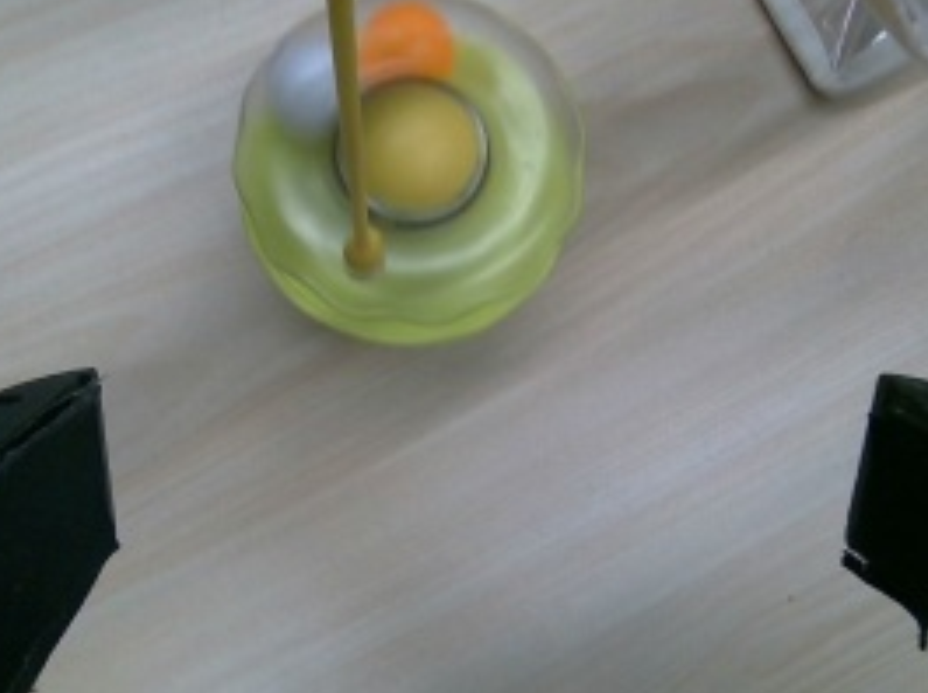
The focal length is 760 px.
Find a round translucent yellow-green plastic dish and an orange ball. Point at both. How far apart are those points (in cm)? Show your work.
Round translucent yellow-green plastic dish: pixel (467, 264), depth ≈ 18.0 cm
Orange ball: pixel (407, 47), depth ≈ 18.6 cm
Difference across the image ≈ 5.6 cm
Depth difference = 18.6 - 18.0 = 0.6 cm
Distance = √(difference across the image² + depth difference²) = √(5.6² + 0.6²) = 5.6 cm
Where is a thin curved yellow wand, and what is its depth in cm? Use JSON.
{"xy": [365, 243], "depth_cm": 16.9}
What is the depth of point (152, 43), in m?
0.232
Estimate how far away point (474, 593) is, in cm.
23.6
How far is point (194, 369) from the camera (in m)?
0.230
